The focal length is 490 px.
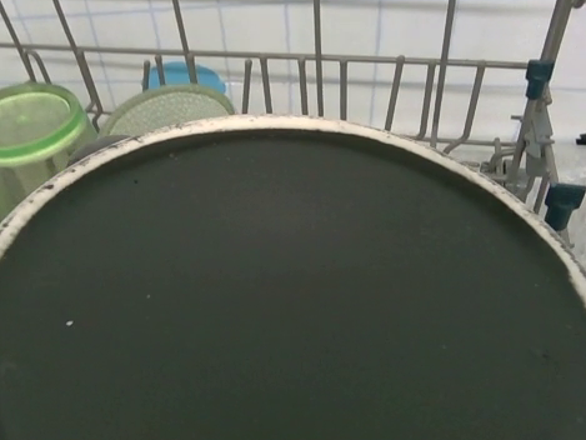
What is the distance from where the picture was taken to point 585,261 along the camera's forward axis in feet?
1.07

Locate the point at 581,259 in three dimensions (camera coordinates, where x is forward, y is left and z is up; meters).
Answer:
(0.328, -0.187, -0.025)

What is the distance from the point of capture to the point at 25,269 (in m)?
0.09

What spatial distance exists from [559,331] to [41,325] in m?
0.10

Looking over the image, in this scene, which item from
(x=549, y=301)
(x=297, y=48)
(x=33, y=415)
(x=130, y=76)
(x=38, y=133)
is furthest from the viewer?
(x=130, y=76)

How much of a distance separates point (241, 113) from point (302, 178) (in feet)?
1.23

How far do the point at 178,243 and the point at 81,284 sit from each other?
2.1cm

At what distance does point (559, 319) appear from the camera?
3.88 inches

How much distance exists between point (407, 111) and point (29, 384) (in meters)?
0.41

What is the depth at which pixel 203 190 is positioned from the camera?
0.381 ft

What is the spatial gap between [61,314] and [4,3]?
0.49 meters

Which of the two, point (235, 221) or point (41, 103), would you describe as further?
point (41, 103)

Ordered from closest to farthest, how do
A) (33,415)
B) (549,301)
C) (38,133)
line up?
(33,415), (549,301), (38,133)

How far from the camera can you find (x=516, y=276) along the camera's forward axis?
0.346 ft

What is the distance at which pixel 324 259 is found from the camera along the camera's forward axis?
107 millimetres

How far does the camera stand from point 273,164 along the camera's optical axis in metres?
0.12

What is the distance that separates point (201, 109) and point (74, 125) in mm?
87

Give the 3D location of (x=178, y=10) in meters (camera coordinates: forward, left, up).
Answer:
(0.408, 0.100, 0.182)

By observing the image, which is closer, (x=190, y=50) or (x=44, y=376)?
(x=44, y=376)

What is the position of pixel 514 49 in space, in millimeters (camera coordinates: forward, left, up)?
(398, -180, 139)

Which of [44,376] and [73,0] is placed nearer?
[44,376]

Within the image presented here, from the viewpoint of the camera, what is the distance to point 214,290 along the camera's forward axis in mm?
98

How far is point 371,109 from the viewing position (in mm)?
451
